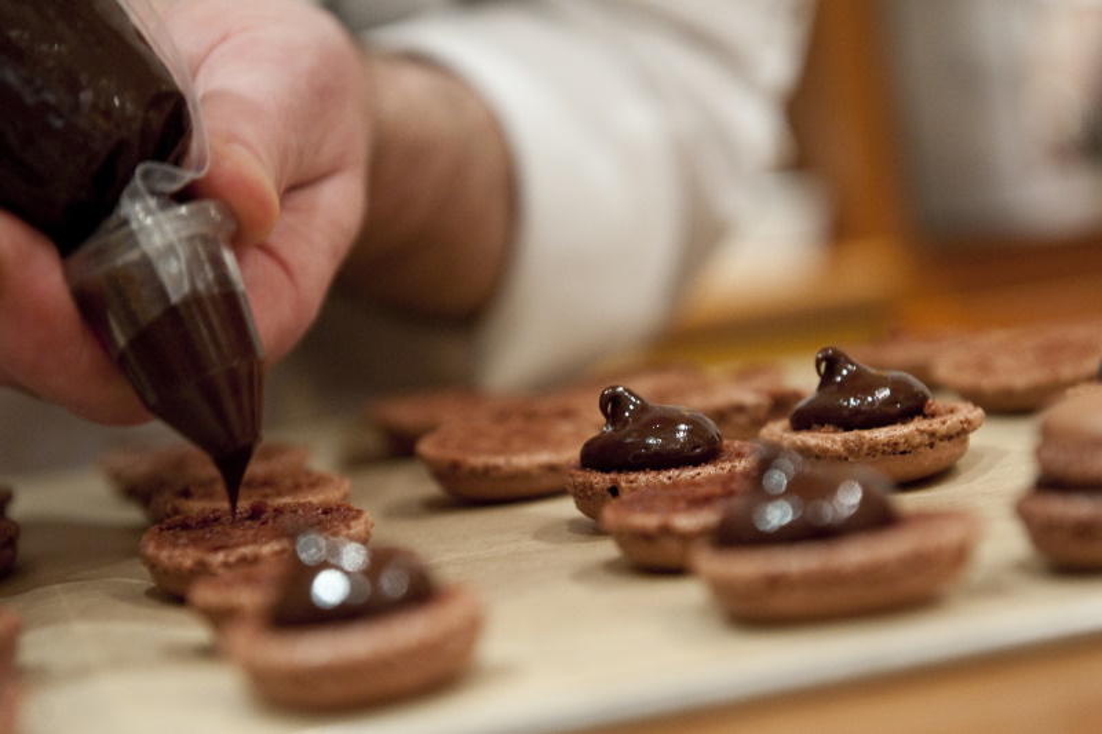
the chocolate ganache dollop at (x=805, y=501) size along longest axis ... 3 cm.
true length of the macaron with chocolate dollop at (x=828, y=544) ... 4 cm.
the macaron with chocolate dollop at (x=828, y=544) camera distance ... 30 cm.
